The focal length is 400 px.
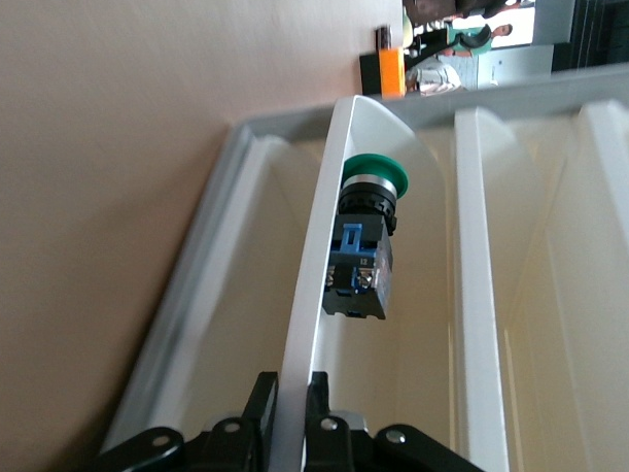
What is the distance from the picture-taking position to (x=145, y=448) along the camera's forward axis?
0.105 m

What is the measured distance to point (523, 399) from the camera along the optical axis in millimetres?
375

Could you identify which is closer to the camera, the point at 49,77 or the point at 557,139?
the point at 49,77

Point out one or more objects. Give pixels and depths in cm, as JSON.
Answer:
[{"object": "button", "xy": [364, 251], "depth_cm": 18.6}]

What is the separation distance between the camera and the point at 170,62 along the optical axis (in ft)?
0.697

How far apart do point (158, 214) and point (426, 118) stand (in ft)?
0.535

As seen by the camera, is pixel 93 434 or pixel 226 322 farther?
pixel 226 322

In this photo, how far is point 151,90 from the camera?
199 mm

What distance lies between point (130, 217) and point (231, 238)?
0.056 metres

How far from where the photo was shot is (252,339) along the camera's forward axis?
22.9cm

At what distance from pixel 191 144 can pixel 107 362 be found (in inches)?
4.89

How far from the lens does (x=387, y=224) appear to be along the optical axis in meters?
0.211

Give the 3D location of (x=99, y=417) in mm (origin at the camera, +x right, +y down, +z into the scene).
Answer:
(-92, 78, 168)

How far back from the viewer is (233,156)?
25.5 centimetres

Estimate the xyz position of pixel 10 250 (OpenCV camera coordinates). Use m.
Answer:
(-0.103, 0.005, 0.134)

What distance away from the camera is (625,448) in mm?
161

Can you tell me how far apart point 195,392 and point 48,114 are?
0.428ft

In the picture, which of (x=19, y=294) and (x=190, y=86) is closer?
(x=19, y=294)
